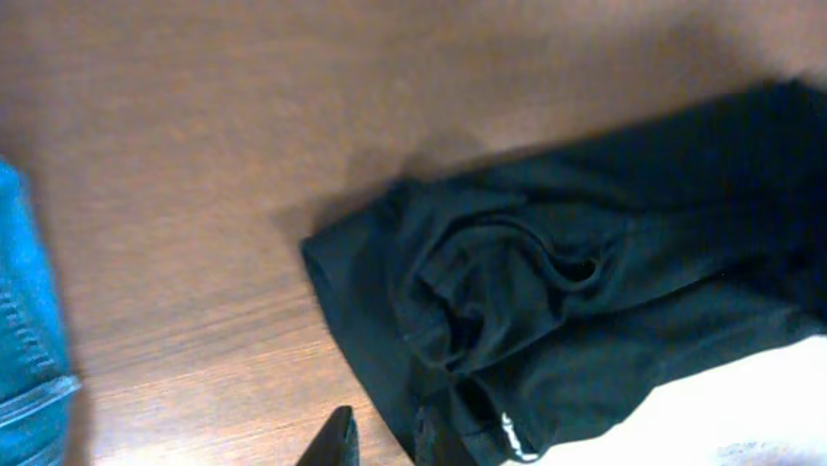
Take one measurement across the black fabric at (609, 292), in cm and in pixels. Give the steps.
Physical size ~ 19.2 cm
Edge pixels: (570, 146), (639, 401)
Size in the image = sqrt((639 - 570)**2 + (401 - 146)**2) = 264 px
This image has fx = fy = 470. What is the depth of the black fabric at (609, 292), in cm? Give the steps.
Distance from the camera = focal length * physical size / size in the image = 470 * 19.2 / 264 = 34.2 cm
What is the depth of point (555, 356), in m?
0.322
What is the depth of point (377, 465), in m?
0.344
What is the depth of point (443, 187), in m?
0.317
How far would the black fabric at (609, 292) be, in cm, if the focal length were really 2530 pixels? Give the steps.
Distance from the camera = focal length * physical size / size in the image = 2530 * 19.2 / 264 = 184.0 cm
